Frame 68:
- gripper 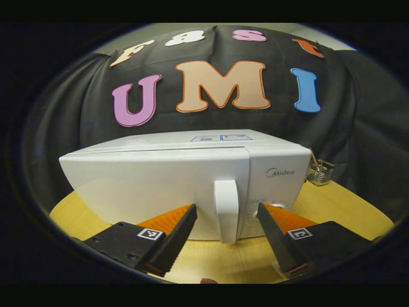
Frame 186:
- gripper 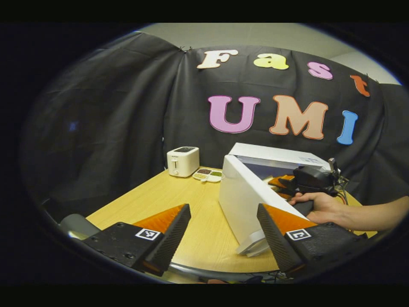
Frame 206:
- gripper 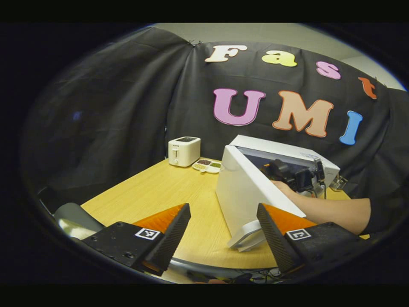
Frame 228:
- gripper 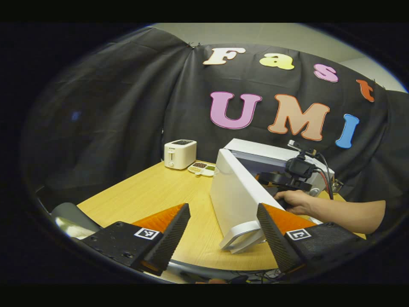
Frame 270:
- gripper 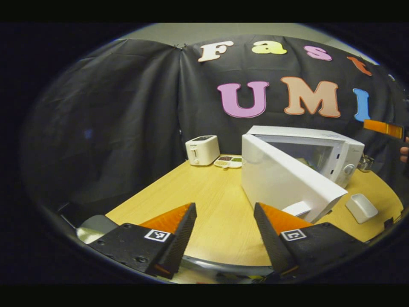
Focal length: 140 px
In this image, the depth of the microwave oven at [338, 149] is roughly 28 cm.
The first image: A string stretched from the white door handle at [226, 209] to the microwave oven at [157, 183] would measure 7 cm.
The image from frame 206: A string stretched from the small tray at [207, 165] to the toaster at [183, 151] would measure 17 cm.
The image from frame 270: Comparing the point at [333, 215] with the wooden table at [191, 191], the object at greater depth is the wooden table at [191, 191].
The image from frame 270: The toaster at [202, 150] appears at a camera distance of 68 cm.
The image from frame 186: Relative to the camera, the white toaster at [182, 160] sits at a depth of 67 cm.
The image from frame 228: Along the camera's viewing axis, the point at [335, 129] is 54 cm out.
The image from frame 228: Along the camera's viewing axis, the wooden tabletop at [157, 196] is 47 cm out.
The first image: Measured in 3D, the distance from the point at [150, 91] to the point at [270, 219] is 60 cm.
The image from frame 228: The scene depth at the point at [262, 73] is 61 cm.
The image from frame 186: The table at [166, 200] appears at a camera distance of 50 cm.
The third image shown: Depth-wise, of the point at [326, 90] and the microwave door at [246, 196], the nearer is the microwave door at [246, 196].
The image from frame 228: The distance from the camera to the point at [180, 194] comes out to 51 cm.
